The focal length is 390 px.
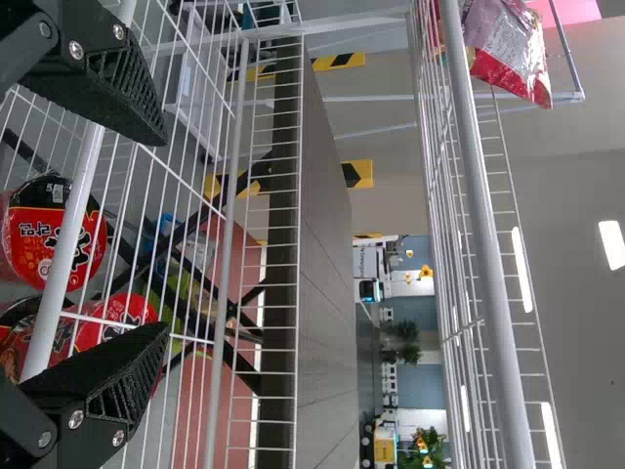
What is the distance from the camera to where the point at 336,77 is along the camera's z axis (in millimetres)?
1879

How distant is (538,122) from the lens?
155.2 cm

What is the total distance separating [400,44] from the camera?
1875 millimetres

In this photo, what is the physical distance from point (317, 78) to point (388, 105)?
1.313 feet

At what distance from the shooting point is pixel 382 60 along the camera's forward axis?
1.860 m

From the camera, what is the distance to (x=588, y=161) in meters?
1.522

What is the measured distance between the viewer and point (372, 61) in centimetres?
187.5

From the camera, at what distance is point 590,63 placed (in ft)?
5.261

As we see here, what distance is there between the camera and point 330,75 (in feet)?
6.205

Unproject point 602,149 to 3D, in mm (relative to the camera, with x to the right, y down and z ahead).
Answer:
(1083, -317, 1447)

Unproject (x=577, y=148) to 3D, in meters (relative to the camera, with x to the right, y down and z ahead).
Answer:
(1.008, -0.327, 1.474)

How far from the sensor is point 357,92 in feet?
5.952

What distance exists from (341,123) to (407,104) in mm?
309

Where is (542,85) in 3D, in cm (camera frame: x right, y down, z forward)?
(30.5, -19.9, 51.6)
